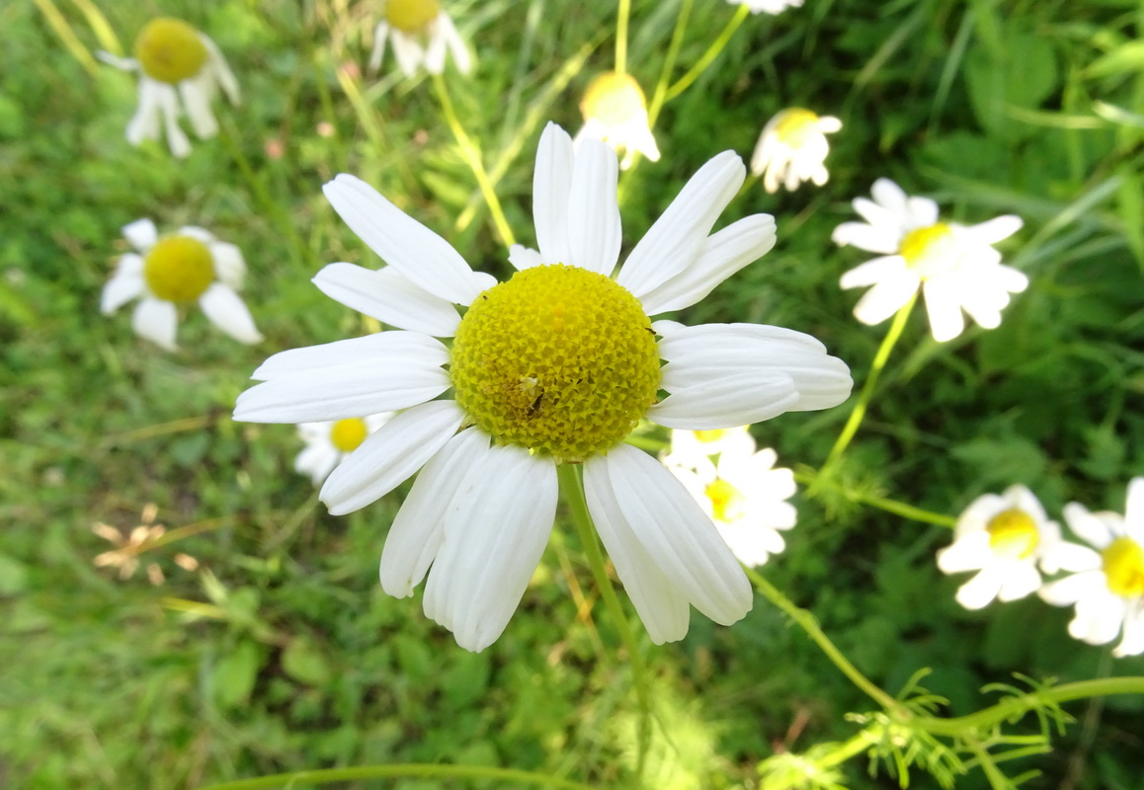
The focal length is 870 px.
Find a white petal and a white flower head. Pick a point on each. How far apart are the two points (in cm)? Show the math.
White petal: at (634, 560), depth: about 4.6 cm
White flower head: at (545, 389), depth: about 4.5 cm
Offset across the image: about 1.0 cm
Depth offset = 4.6 - 4.5 = 0.1 cm
Straight-line distance = sqrt(offset across the image^2 + depth offset^2) = sqrt(1.0^2 + 0.1^2) = 1.0 cm
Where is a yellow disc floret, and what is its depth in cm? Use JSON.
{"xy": [555, 362], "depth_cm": 4.5}
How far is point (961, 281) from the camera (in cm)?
6.5
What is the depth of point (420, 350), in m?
0.049
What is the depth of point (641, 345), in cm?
4.7
